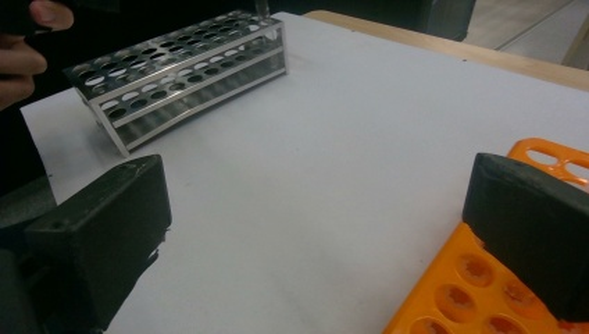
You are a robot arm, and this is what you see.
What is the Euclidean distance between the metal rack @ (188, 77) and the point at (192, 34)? 6.9 cm
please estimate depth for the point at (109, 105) 32.8 cm
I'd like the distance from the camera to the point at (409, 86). 37.8 cm
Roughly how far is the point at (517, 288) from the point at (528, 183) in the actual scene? 11.1 cm
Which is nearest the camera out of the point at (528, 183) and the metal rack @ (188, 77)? The point at (528, 183)
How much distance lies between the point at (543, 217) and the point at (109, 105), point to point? 37.6 cm
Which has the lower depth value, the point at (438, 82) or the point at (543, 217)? The point at (543, 217)
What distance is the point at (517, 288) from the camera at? 14.5 cm
